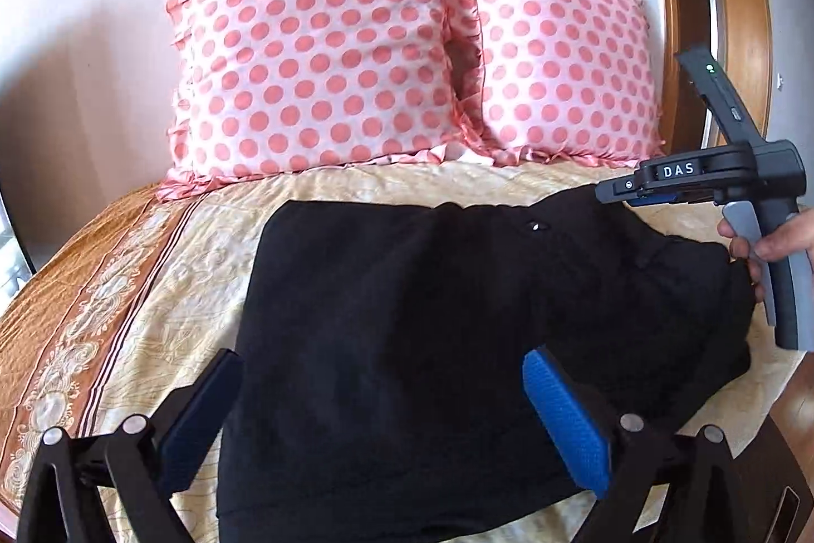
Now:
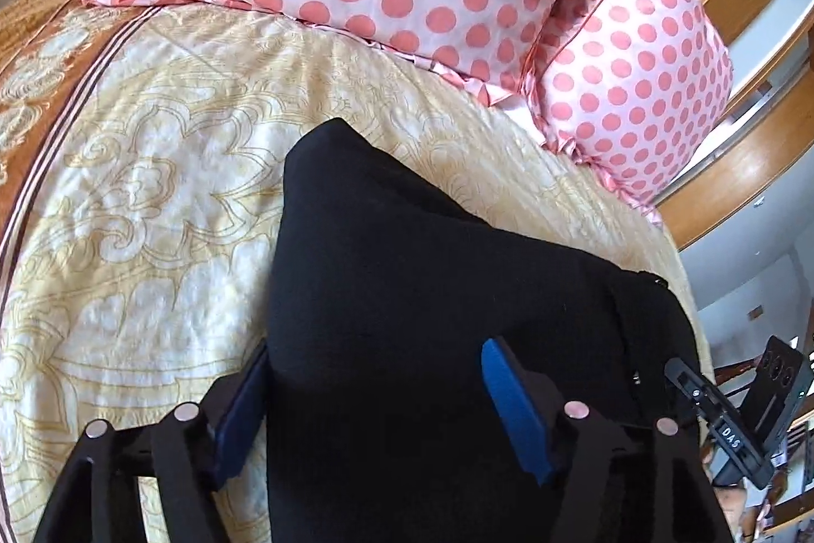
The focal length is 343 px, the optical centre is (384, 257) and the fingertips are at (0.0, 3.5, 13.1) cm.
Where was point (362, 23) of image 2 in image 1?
[328, 156]
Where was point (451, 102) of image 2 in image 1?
[405, 173]
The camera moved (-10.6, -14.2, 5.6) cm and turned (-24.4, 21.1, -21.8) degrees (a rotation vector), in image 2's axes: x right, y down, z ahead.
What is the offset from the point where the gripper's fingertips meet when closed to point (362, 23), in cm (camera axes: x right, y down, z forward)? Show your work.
Match in image 1: (328, 156)
Lens distortion: too large to triangulate
Depth by eye ≈ 25.0 cm
Right of the camera ≈ -2.0 cm
Down from the camera ≈ -20.6 cm
From the fingertips = (right, down, depth) - fingertips = (-2.0, -20.6, 25.0) - (0.0, 3.5, 13.1) = (-2.0, -24.1, 11.9) cm
Would the fingertips close on that exact spot? no
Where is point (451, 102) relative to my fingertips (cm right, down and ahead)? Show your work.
Match in image 1: (405, 173)
Lens distortion: too large to triangulate
Depth by eye ≈ 28.5 cm
Right of the camera ≈ 6.1 cm
Down from the camera ≈ -14.1 cm
From the fingertips = (right, down, depth) - fingertips = (6.1, -14.1, 28.5) - (0.0, 3.5, 13.1) = (6.1, -17.6, 15.4) cm
Would the fingertips close on that exact spot? no
